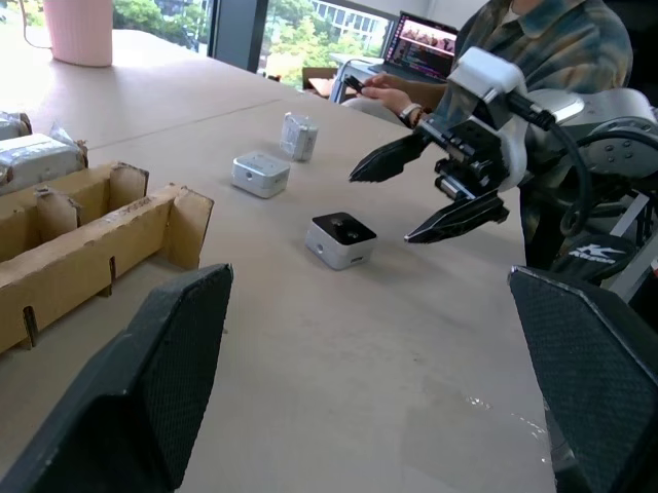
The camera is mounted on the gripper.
Taking 30 centimeters as the threshold, is the spot at pixel [461, 387] beyond it from the camera?
Answer: no
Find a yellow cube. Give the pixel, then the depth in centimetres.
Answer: I don't see any yellow cube in this image.
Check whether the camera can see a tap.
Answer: no
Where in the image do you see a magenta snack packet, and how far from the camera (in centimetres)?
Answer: I can't find the magenta snack packet in this picture.
Say the depth of the spot at pixel [579, 352]. Give it in centimetres.
Answer: Roughly 7.2 centimeters.
At which pixel can you see a laptop, and how far away, in centimetres?
Answer: [422, 46], 104.7 centimeters
what depth is the person at
Give it in centimetres.
Answer: Estimated at 81.3 centimeters.
